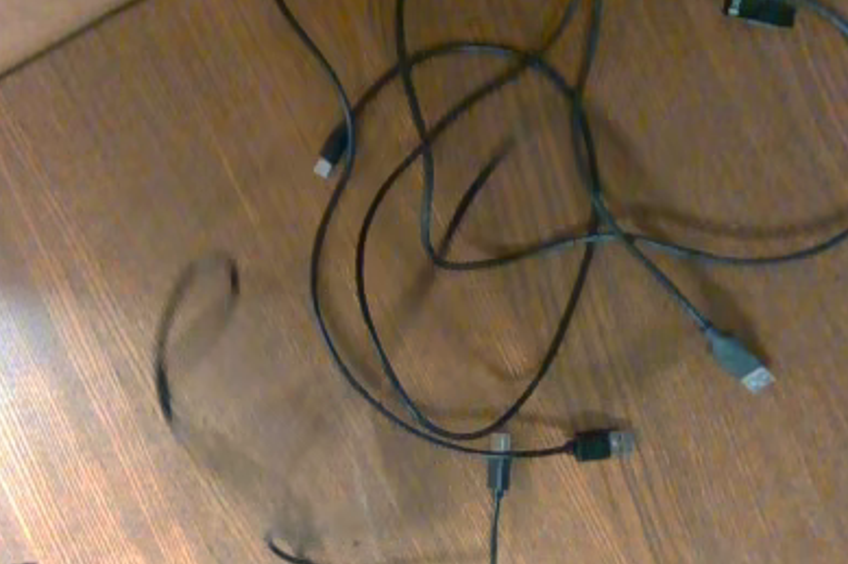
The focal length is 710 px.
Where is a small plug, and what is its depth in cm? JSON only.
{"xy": [731, 351], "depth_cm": 35.9}
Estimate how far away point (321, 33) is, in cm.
36.1
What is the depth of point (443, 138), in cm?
36.2
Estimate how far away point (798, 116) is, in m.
0.35
